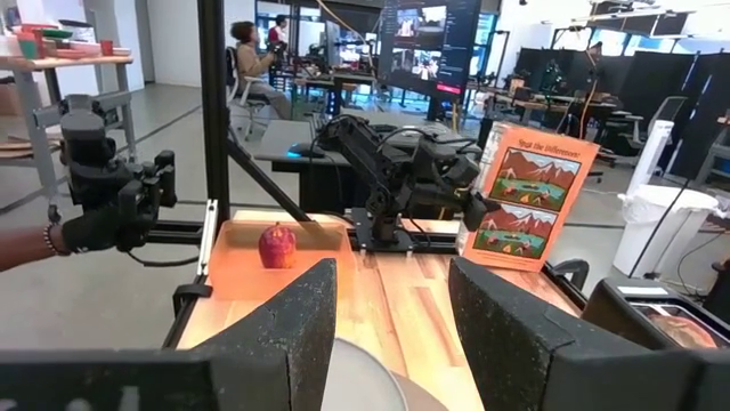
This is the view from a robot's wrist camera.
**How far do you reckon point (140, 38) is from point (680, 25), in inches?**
289.4

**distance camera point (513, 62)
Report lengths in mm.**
5086

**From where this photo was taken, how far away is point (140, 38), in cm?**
572.3

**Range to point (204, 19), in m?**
0.615

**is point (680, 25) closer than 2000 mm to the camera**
no

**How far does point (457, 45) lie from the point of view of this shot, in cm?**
114.5

